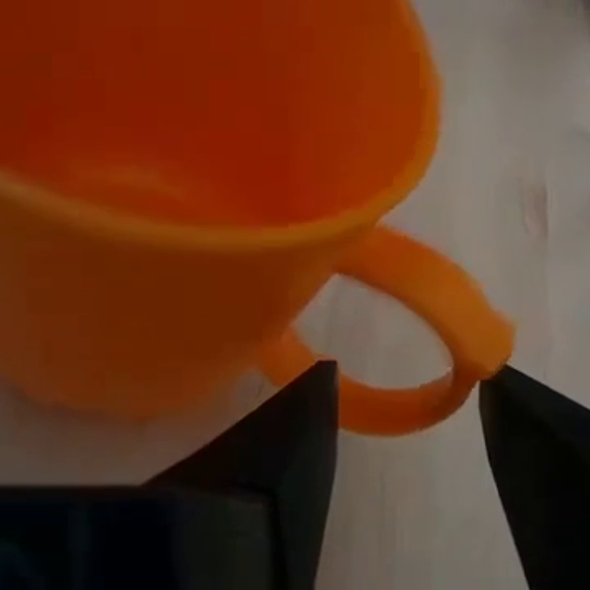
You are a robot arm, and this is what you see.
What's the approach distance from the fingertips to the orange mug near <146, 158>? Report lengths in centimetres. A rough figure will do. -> About 6 centimetres
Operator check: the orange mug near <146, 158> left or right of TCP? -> Left
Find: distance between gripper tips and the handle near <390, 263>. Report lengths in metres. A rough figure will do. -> About 0.03 metres
